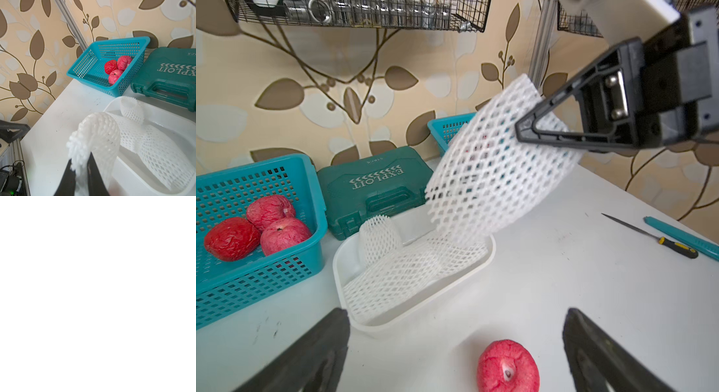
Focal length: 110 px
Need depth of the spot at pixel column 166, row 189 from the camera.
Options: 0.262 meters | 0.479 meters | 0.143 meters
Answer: 0.262 meters
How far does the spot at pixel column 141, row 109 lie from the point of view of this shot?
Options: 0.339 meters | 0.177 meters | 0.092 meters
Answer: 0.339 meters
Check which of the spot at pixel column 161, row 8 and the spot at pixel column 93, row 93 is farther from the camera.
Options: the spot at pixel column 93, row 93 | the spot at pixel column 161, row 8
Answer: the spot at pixel column 93, row 93
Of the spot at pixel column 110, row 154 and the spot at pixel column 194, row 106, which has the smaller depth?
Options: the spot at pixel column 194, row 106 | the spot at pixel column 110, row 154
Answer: the spot at pixel column 110, row 154
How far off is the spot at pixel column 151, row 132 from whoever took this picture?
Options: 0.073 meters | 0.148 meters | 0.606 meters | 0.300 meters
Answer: 0.300 meters
